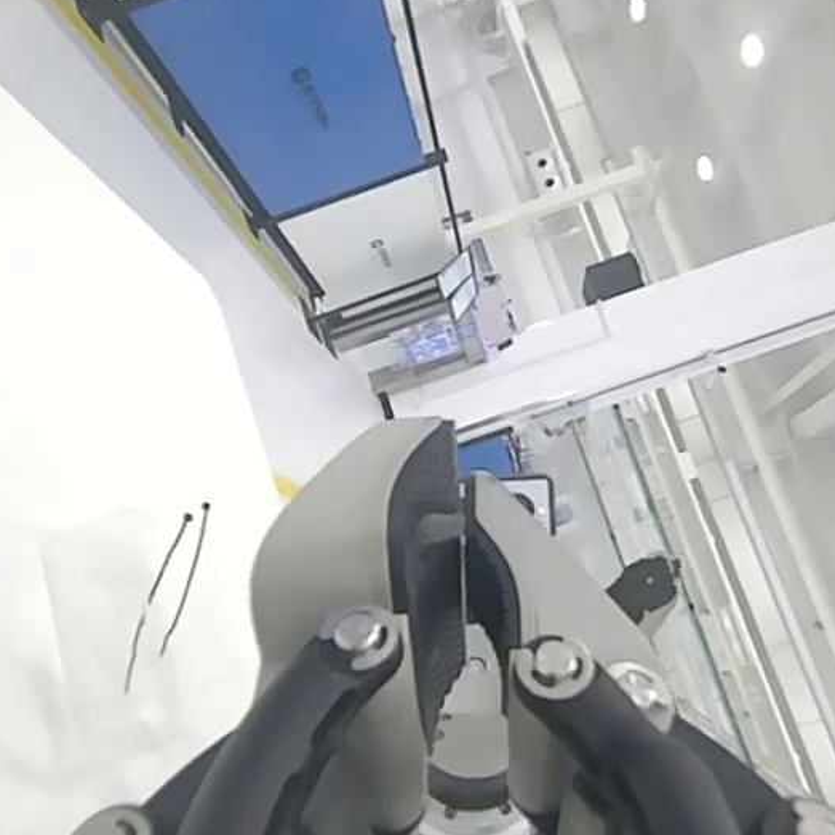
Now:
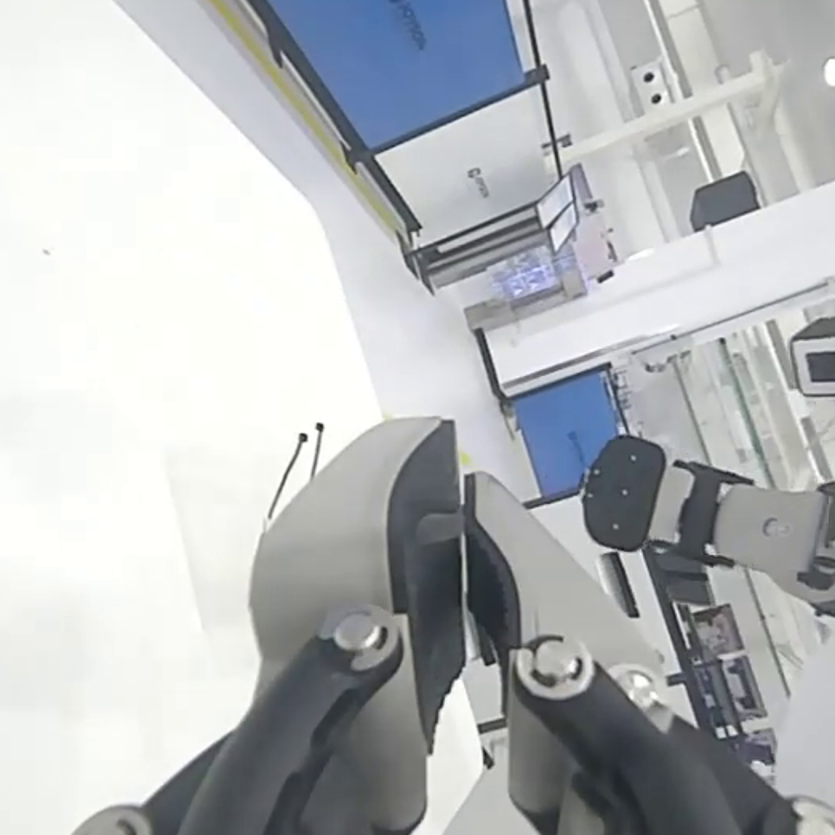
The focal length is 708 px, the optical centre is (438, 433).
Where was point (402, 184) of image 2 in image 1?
[304, 251]
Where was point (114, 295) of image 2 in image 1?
out of view
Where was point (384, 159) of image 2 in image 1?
[287, 226]
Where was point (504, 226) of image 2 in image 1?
[406, 295]
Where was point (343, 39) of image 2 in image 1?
[249, 113]
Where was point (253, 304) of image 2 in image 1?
[140, 377]
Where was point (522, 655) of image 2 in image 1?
on the gripper
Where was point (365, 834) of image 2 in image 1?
on the gripper
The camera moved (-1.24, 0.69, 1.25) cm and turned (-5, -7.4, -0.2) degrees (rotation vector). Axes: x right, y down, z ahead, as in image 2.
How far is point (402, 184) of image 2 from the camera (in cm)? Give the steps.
Match in image 1: (304, 251)
Lens distortion: small
Corrected for the turn = (304, 251) rotated by (5, 7.4, 0.2) degrees = (395, 187)
Shift in x = 395 − 402 = -7 px, too small to triangulate
Depth ≈ 302.2 cm
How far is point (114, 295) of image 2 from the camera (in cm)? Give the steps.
Match in image 1: out of view, so can't triangulate
Depth ≈ 35.4 cm
